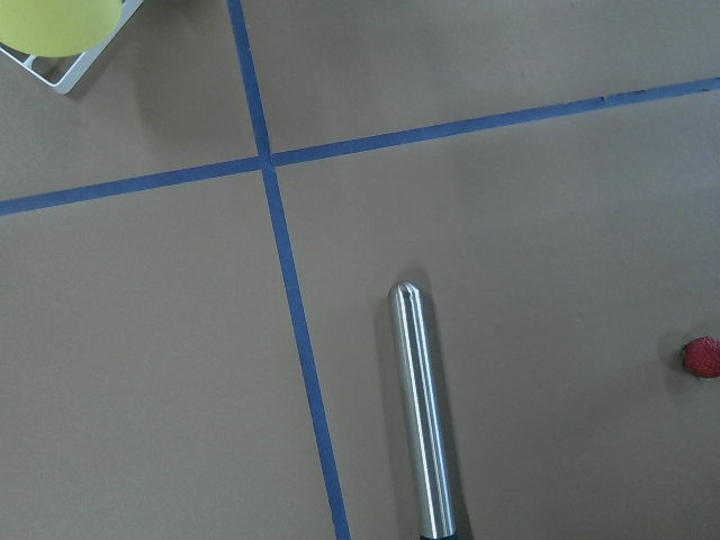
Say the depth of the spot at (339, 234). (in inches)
Somewhere near 15.0 in.
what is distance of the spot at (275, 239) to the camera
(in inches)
Roughly 14.8 in.
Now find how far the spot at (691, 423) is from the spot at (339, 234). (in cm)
Straight line: 30.5 cm.
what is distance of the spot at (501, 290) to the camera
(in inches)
It's roughly 15.4 in from the lens.
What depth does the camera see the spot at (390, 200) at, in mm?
The depth is 386 mm.
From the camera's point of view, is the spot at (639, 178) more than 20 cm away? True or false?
True
